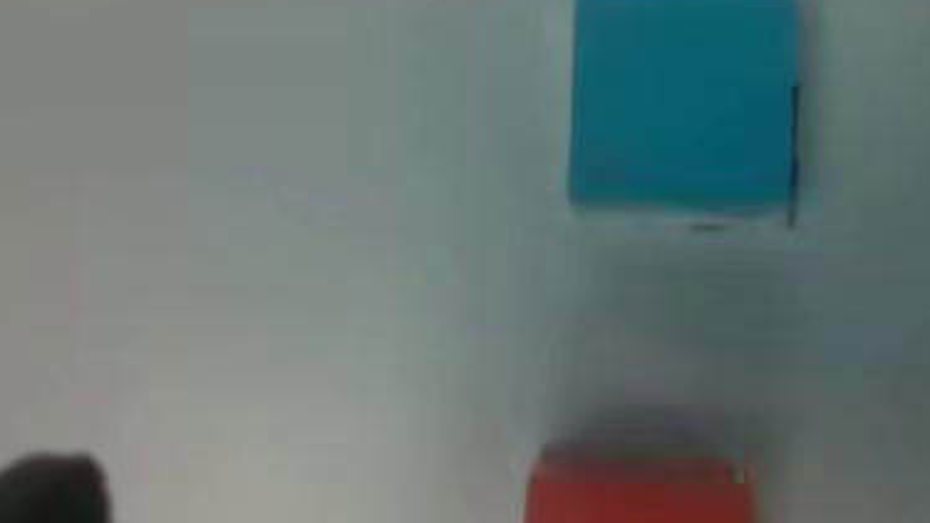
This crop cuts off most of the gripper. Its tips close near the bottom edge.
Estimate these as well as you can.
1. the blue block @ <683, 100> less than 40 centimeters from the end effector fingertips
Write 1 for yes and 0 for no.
1
